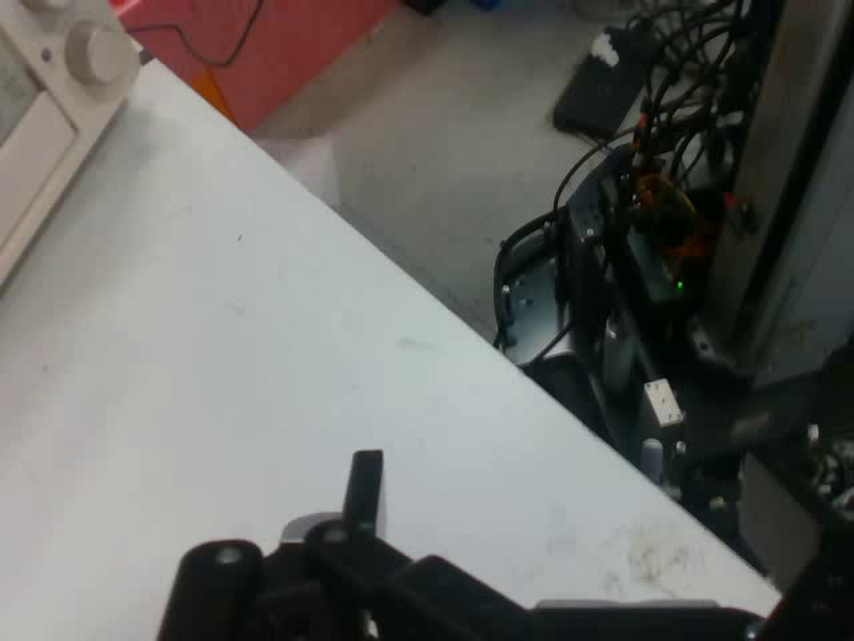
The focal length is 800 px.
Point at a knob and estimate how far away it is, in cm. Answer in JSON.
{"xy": [99, 52], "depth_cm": 53.5}
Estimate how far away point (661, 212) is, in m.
0.689
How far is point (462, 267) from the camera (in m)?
1.095
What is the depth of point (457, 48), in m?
1.283
